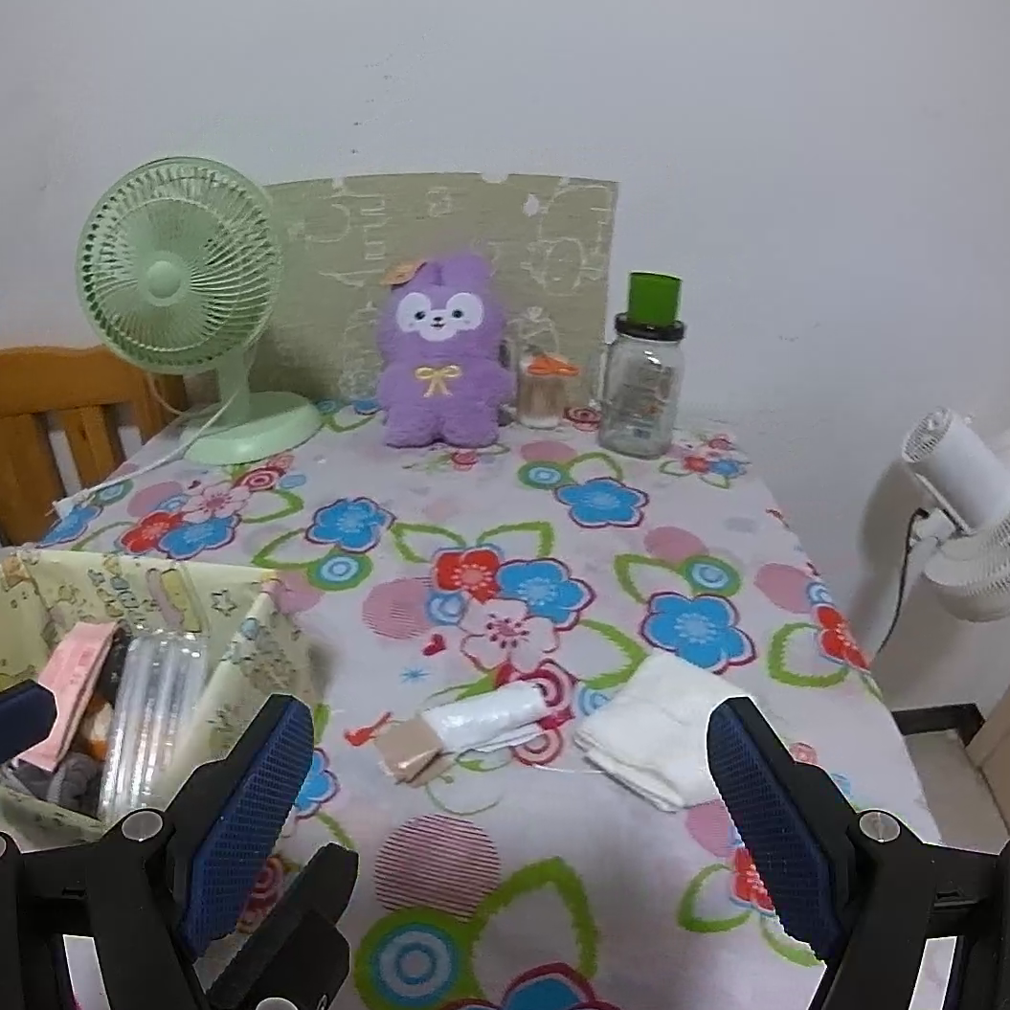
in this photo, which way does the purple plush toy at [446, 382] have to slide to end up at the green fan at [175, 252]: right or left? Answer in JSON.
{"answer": "left"}

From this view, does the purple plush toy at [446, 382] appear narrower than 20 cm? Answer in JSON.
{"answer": true}

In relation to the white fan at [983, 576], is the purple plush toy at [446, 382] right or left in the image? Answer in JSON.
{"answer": "left"}

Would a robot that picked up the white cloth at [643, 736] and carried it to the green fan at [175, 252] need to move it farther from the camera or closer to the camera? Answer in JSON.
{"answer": "farther"}

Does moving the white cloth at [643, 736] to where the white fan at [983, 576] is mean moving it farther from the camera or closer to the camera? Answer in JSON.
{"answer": "farther"}

